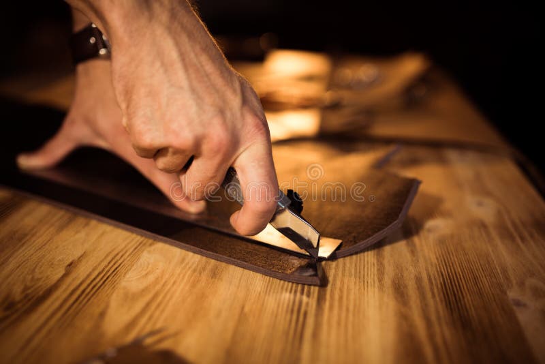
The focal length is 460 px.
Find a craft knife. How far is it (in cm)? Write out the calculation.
Pixel: (282, 215)
Endpoints: (226, 174), (319, 243)
Apparent span = √((319 − 226)² + (243 − 174)²) = 116 px
Actual span ≈ 10.6 cm
Distance = focal length × actual span / apparent span = 460 × 10.6 / 116 = 42.0 cm
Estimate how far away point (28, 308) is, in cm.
37.3
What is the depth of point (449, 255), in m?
0.46
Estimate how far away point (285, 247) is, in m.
0.45
